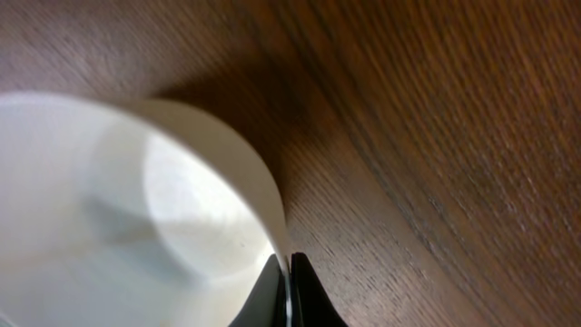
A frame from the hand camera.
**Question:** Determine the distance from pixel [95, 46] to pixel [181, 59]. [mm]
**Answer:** It comes to 36 mm.

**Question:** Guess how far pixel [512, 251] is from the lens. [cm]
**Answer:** Depth: 11.6 cm.

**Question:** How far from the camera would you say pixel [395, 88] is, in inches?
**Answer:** Its depth is about 3.9 in.

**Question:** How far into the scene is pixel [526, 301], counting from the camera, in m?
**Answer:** 0.125 m or so.

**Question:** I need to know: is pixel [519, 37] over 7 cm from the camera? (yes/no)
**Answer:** yes

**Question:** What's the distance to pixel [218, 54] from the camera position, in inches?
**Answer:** Its depth is about 4.2 in.

